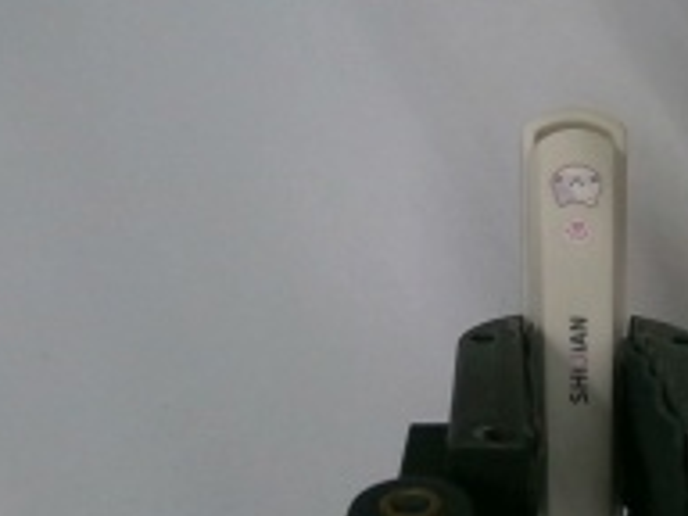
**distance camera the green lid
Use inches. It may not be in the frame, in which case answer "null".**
null

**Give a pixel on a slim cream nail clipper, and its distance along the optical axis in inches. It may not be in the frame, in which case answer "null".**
x=575, y=223, 3.4 inches

